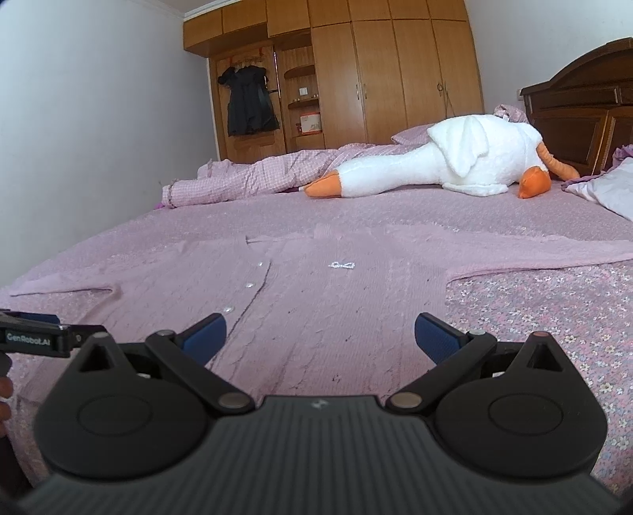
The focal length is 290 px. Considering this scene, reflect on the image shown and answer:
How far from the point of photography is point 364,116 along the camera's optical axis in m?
2.623

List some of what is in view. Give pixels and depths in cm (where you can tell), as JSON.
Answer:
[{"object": "pink knitted cardigan", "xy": [336, 301], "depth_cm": 30.9}, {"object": "pillow", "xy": [609, 186]}, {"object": "white plush goose", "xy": [455, 159], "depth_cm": 79.8}, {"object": "wardrobe", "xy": [376, 79], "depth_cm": 247.3}]

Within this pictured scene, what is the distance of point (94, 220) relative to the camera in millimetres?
1818

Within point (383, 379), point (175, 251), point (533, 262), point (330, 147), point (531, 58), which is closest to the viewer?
point (383, 379)

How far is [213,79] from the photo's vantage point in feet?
10.662

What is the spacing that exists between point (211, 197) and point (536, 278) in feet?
3.534

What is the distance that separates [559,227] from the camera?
0.428 metres

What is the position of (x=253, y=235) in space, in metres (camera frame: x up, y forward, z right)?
(0.029, 0.600, -0.141)

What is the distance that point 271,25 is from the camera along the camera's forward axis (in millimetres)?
2410

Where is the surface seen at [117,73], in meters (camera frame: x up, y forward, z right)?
(1.571, 1.823, -1.824)

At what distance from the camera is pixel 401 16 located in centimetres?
218.1

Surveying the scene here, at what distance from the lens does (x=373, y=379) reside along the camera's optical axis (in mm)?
195

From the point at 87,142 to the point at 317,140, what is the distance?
2.208m

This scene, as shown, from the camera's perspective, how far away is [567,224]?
0.438m

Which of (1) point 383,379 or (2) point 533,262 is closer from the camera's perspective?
(1) point 383,379

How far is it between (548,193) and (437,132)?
15.87 inches

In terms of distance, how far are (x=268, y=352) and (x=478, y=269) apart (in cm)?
26.3

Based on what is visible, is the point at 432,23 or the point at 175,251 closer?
the point at 175,251
